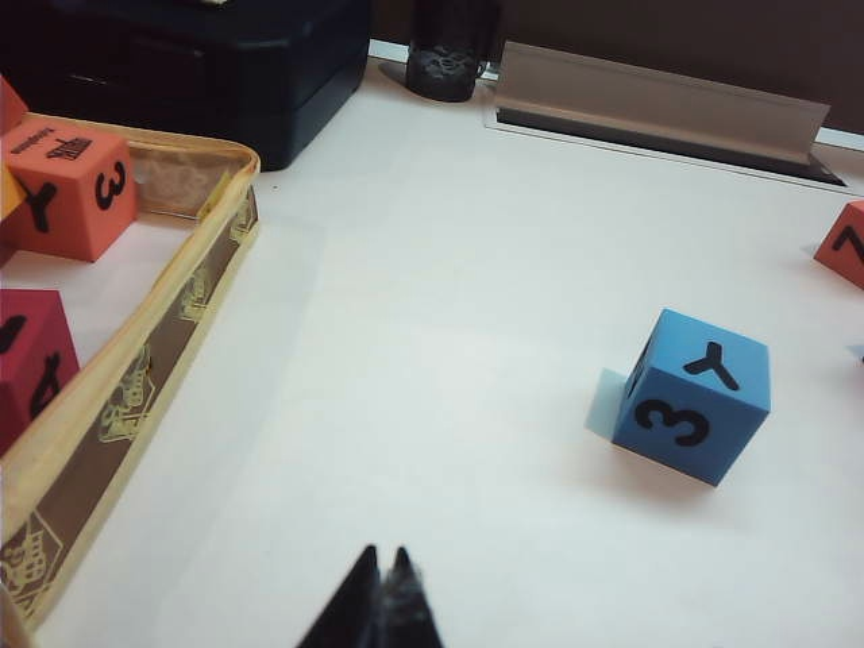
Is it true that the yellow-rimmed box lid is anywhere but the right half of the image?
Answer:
yes
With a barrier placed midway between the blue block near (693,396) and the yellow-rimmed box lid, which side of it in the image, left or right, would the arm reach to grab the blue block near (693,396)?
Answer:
right
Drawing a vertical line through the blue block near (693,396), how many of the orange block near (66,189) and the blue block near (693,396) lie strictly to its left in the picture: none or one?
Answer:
one
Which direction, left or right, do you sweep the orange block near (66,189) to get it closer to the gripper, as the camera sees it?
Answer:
right
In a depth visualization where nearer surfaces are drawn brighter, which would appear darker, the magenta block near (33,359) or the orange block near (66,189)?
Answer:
the orange block
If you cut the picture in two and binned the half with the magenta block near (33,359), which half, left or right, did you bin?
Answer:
left
